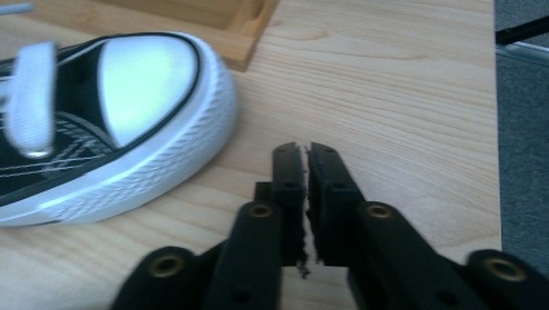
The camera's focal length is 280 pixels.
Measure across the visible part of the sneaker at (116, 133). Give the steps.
Actual size ≈ 7.6 cm
Edge pixels: (111, 36), (121, 212)
Apparent size = sqrt((121 - 111)^2 + (212 - 36)^2) = 176 px
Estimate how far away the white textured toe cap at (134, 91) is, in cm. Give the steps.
Actual size ≈ 3.5 cm
Edge pixels: (99, 91), (189, 91)
Apparent size = 189 - 99 = 90 px
Distance from the camera = focal length * actual size / apparent size = 280 * 3.5 / 90 = 10.9 cm
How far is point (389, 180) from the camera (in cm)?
14.2
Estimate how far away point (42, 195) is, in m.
0.099
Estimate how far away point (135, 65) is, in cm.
11.3
